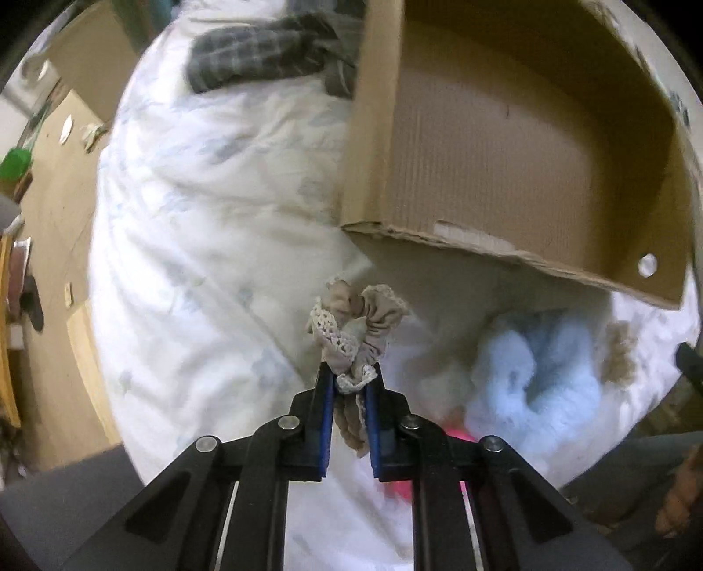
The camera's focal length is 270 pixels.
Prompt: what is distance between the point at (148, 282) and the bed at (198, 220)
Report lengths in mm. Tell me briefly.
Response: I get 47 mm.

Prompt: Estimate depth: the bed at (198, 220). Report lengths in mm. Tell me briefly.
Response: 132 mm, roughly.

Prompt: Give me the range from the camera to the point at (300, 364). Report lengths in mm. Tell me briefly.
Response: Approximately 132 mm.

Prompt: From the camera, how far is the point at (472, 481) in mm? Tell me briefly.
Response: Estimated at 60 mm.

Prompt: depth of the point at (537, 359)
Report lengths in mm. Tell me briefly.
Response: It's roughly 112 mm from the lens.

Prompt: What distance is the point at (408, 264) from the camera at in mm? Tell me briefly.
Response: That's 142 mm.

Prompt: In this picture, how far from the camera is the point at (333, 382) in mm? Tell me briefly.
Response: 104 mm, roughly.

Prompt: Please report the distance between the lens and the point at (409, 330). Report lengths in mm. Tell me briefly.
Response: Roughly 141 mm from the viewpoint.

